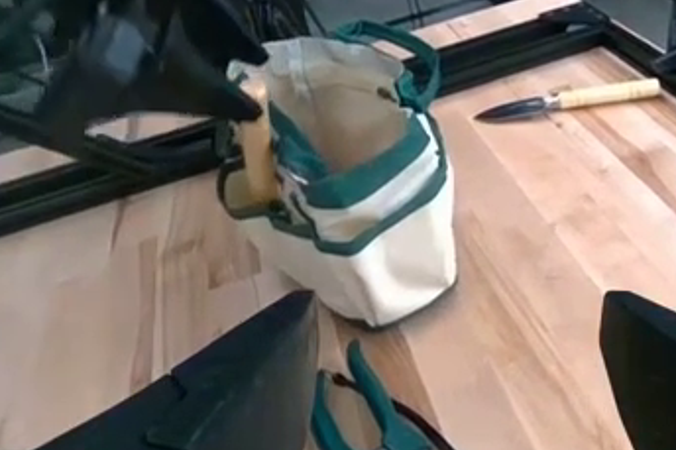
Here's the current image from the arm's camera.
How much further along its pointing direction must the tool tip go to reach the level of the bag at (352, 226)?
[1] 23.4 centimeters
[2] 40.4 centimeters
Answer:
1
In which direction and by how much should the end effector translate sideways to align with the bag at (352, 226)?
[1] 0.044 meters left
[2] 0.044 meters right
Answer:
1
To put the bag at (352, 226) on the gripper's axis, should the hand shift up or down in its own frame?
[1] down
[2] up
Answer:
1
